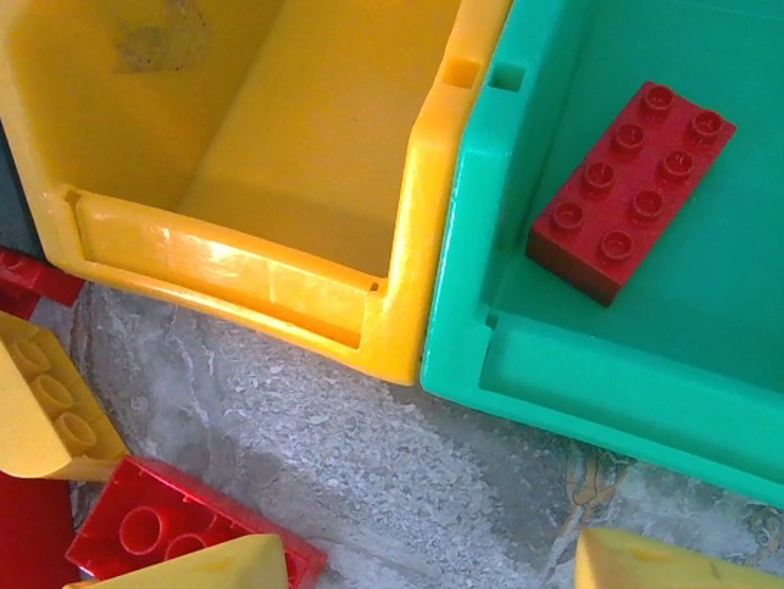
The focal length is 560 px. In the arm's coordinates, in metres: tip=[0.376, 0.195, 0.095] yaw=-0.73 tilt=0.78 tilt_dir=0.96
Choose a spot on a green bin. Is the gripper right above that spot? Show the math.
Green bin: at (768, 331)
Where the gripper would land: (461, 550)
Error right in the picture: about 0.095 m
Error up in the picture: about 0.060 m
Picture right, in the arm's axes = (cos(yaw), sin(yaw)) = (cos(-0.73), sin(-0.73)) = (0.745, -0.667)
Picture up, in the arm's axes = (-sin(yaw), cos(yaw)) = (0.667, 0.745)
Move = error right * picture right + error up * picture up = 0.095 * (0.745, -0.667) + 0.060 * (0.667, 0.745) = (0.111, -0.019) m
New position = tip + move = (0.376, 0.195) + (0.111, -0.019) = (0.487, 0.176) m
Distance to move = sqrt(0.111^2 + (-0.019)^2) = 0.113 m
Lined up (within 0.02 m)? 0.113 >= 0.02, so no
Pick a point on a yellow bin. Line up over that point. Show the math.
Yellow bin: at (251, 130)
Where the gripper would land: (461, 550)
Error right in the picture: about -0.072 m
Error up in the picture: about 0.148 m
Picture right, in the arm's axes = (cos(yaw), sin(yaw)) = (cos(-0.73), sin(-0.73)) = (0.745, -0.667)
Picture up, in the arm's axes = (-sin(yaw), cos(yaw)) = (0.667, 0.745)
Move = error right * picture right + error up * picture up = -0.072 * (0.745, -0.667) + 0.148 * (0.667, 0.745) = (0.045, 0.158) m
New position = tip + move = (0.376, 0.195) + (0.045, 0.158) = (0.421, 0.353) m
Distance to move = sqrt(0.045^2 + 0.158^2) = 0.164 m
Already lined up (within 0.02 m)? 0.164 >= 0.02, so no
